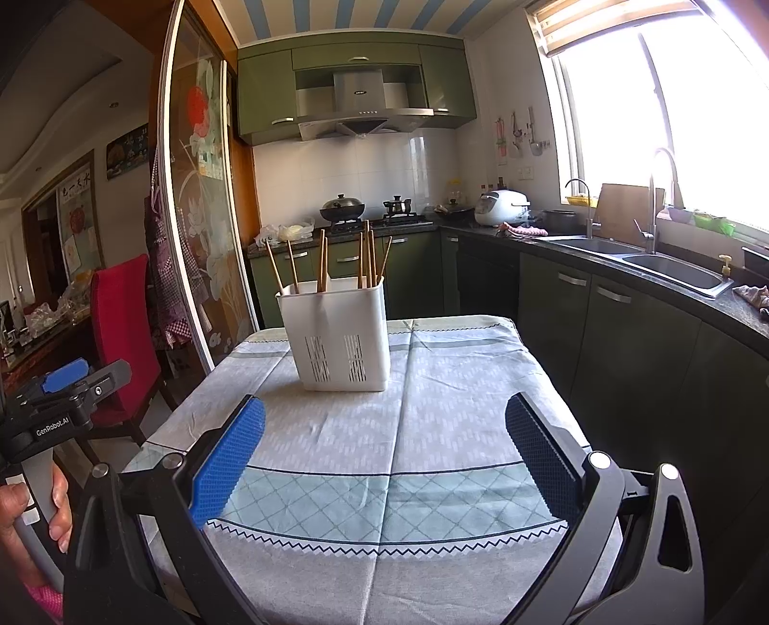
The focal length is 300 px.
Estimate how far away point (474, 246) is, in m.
1.484
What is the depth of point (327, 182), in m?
2.173
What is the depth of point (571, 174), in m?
1.334
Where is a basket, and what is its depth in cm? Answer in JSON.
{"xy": [337, 328], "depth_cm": 38.8}
